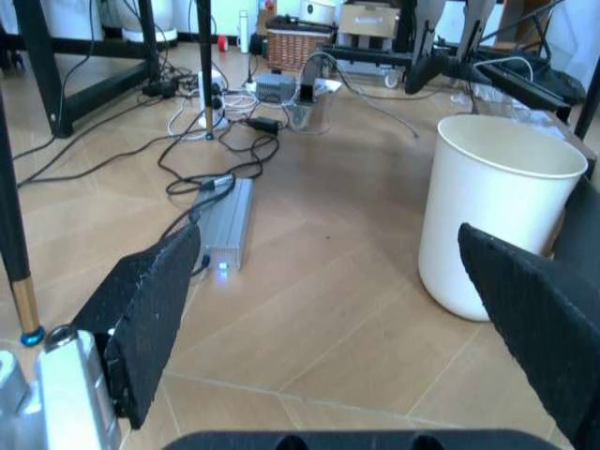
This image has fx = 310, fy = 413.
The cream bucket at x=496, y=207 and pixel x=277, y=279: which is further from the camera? pixel x=277, y=279
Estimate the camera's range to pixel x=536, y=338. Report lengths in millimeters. 84
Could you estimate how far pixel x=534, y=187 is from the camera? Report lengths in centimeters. 44.0
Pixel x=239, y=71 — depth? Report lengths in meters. 2.008
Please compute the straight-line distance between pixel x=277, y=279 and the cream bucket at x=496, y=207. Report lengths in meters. 0.416
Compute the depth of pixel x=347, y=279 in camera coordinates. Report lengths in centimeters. 66.6
